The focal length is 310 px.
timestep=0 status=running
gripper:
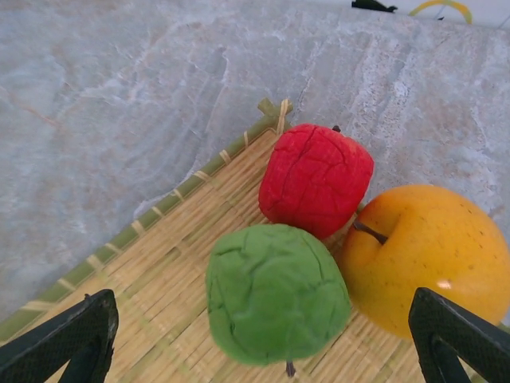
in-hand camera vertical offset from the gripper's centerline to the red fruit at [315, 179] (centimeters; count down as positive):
-1
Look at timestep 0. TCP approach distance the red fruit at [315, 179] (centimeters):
7
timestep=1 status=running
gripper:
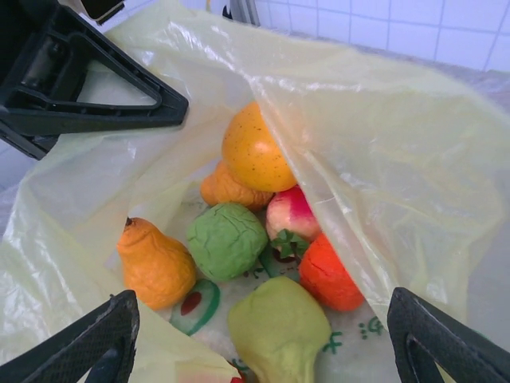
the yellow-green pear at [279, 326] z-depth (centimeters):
20
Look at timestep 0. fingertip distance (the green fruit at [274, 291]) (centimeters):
3
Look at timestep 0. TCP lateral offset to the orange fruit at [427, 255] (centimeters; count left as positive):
-7
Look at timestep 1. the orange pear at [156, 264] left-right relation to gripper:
left
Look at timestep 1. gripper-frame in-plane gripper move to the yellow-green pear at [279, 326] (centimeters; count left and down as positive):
-1, +10
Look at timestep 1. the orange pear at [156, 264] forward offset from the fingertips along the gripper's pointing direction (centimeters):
14
